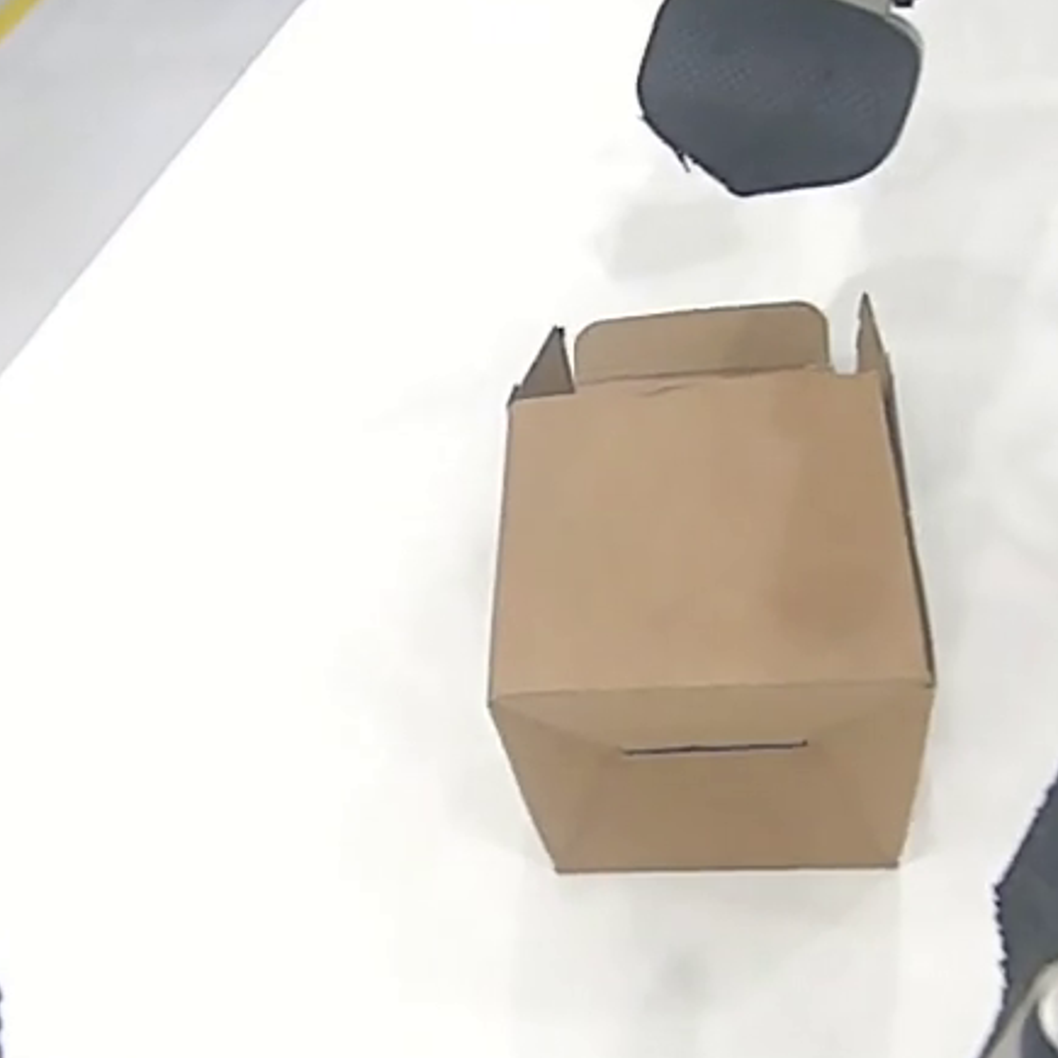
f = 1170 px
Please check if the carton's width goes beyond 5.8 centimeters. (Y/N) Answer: Y
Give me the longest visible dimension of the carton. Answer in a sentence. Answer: The overall length of the carton works out to 13.7 centimeters.
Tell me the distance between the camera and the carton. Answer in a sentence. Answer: The camera is separated from the carton by 22.4 centimeters.
